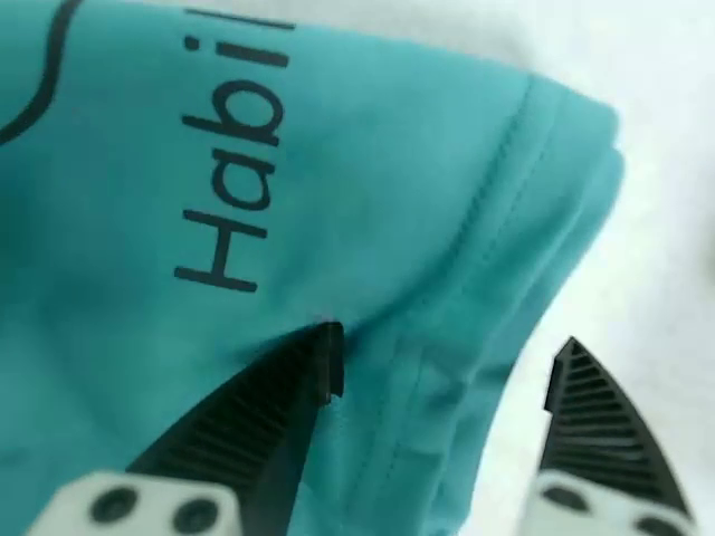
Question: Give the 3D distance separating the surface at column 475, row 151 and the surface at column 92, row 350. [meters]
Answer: 0.103 m.

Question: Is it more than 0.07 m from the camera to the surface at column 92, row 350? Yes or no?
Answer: Yes.

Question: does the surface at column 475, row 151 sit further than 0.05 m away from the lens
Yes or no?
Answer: Yes.

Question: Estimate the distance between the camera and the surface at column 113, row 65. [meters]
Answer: 0.102 m.

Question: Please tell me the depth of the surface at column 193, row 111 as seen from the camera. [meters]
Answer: 0.106 m.

